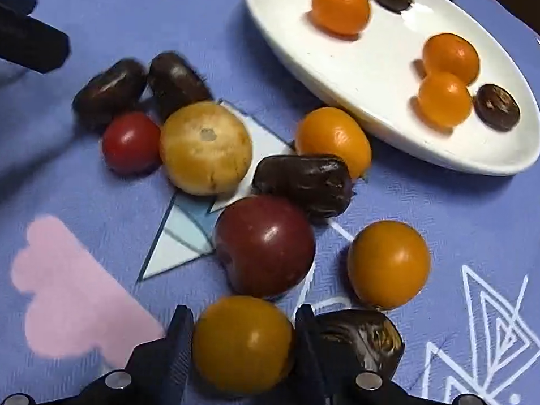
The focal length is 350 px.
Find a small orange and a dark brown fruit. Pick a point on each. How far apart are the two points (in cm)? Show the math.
Small orange: pixel (326, 132), depth ≈ 15.4 cm
Dark brown fruit: pixel (316, 185), depth ≈ 13.1 cm
Gap across the image ≈ 3.0 cm
Depth gap = 15.4 − 13.1 = 2.3 cm
Straight-line distance = √(gap across the image² + depth gap²) = √(3.0² + 2.3²) = 3.8 cm
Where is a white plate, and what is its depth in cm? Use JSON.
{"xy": [370, 76], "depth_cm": 21.0}
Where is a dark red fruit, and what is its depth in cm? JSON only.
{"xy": [131, 139], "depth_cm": 14.5}
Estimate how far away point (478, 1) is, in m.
0.372
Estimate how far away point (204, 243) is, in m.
0.154
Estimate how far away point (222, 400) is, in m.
0.125
